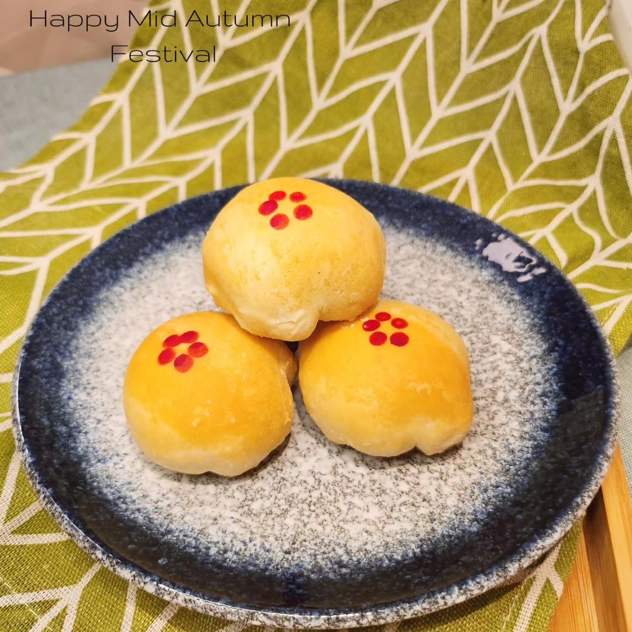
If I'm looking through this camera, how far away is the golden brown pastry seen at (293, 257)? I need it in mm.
317 millimetres
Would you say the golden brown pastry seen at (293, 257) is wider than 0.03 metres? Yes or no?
yes
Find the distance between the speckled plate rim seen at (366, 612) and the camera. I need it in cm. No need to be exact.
28 centimetres
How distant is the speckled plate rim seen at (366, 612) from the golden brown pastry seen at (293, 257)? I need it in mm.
116 millimetres
